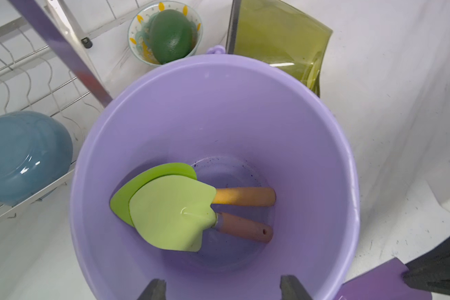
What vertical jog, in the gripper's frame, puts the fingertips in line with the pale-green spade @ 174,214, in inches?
The gripper should go 2.7 in down.
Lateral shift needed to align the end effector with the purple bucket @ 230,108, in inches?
From here, 0.7 in right.
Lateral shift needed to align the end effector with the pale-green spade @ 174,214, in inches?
From here, 1.6 in left.
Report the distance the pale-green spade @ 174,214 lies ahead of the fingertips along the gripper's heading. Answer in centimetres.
Estimated 12.4 cm.
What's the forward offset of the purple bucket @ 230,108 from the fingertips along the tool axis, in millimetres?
Roughly 174 mm.
